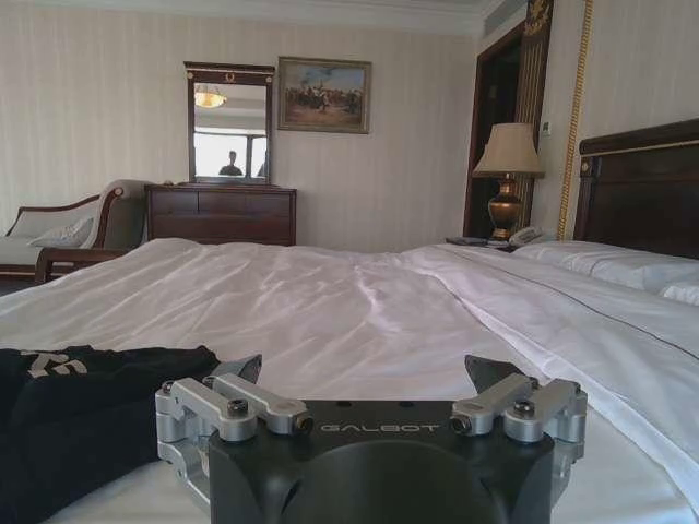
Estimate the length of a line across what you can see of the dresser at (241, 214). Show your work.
Physical span ≈ 111.3 cm
Edges: (148, 212), (295, 216)
Span in pixels = √((295 − 148)² + (216 − 212)²) = 147 px
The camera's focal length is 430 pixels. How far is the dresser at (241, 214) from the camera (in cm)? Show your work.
Depth = focal length × physical span ÷ span in pixels = 430 × 111.3 ÷ 147 = 325.6 cm
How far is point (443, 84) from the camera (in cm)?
375.2
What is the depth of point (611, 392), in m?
0.522
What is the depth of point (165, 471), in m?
0.416
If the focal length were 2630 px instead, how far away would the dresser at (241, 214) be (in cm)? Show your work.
Depth = focal length × physical span ÷ span in pixels = 2630 × 111.3 ÷ 147 = 1991.3 cm
